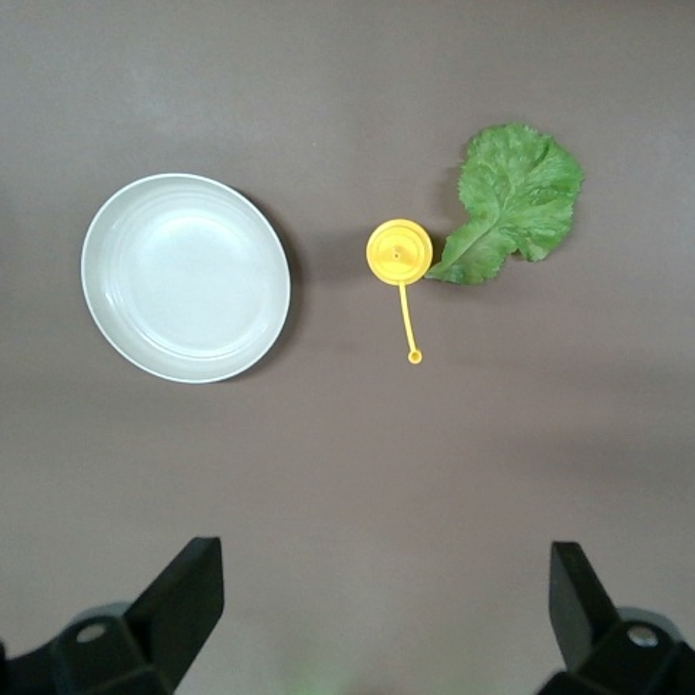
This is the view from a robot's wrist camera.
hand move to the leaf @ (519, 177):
9.8 centimeters to the right; 17.7 centimeters up; 37.5 centimeters forward
